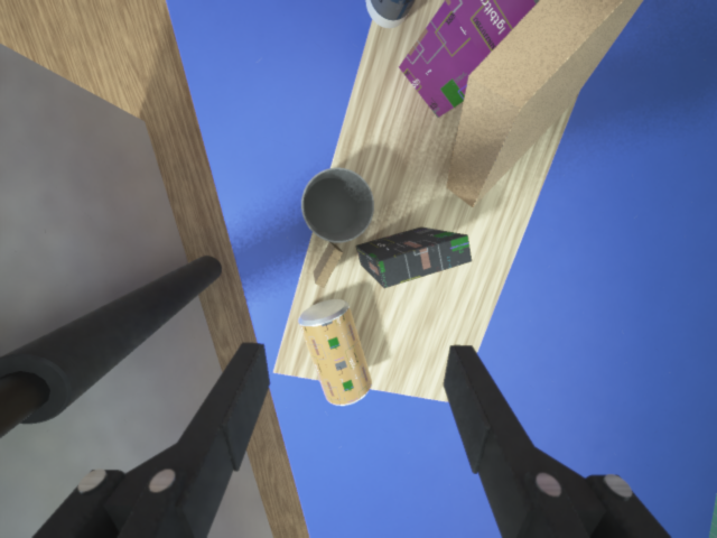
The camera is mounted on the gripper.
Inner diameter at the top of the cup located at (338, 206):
2.9 inches
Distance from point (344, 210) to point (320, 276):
3.9 inches
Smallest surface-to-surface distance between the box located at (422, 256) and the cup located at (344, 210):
0.8 inches
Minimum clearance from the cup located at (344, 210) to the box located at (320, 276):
0.3 inches
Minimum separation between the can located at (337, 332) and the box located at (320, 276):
1.3 inches
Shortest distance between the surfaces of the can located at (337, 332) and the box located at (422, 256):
1.9 inches
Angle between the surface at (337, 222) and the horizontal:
0°
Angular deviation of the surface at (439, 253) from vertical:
90°
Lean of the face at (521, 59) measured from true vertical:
59°
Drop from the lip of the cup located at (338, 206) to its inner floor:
2.7 inches
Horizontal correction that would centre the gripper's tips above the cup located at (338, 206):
2.5 inches
